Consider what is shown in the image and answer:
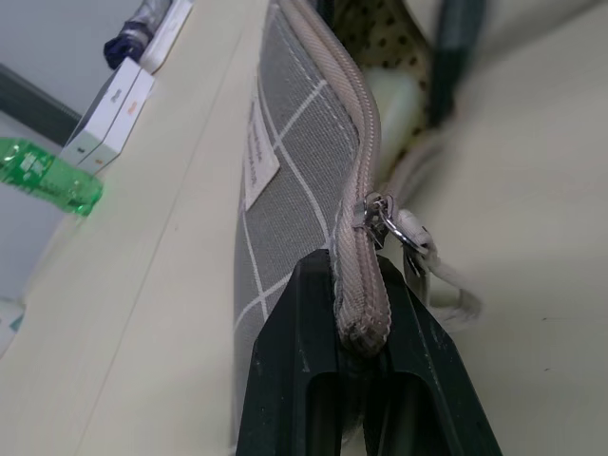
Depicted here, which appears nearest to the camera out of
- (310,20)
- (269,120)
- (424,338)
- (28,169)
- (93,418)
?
(424,338)

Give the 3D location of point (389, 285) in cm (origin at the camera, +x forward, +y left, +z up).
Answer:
(7.2, -1.7, -1.1)

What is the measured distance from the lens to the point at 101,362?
0.26m

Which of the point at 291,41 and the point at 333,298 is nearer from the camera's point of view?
the point at 333,298

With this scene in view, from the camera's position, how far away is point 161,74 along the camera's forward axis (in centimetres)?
60.1

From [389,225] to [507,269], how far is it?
0.183ft

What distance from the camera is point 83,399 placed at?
25.4cm

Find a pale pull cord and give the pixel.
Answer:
(441, 281)

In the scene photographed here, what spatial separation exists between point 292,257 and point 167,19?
27.42 inches

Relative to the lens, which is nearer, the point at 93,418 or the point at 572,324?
the point at 572,324

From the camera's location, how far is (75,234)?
486 millimetres

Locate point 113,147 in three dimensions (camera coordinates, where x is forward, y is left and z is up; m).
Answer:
(0.516, 0.261, 0.113)

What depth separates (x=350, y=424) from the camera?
0.221 ft

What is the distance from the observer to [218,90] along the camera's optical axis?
1.219ft

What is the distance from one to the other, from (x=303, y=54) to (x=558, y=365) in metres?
0.11

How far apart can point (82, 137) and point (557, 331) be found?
1.870 ft

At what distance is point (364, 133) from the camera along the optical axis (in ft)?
0.29

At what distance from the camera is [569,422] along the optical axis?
82 millimetres
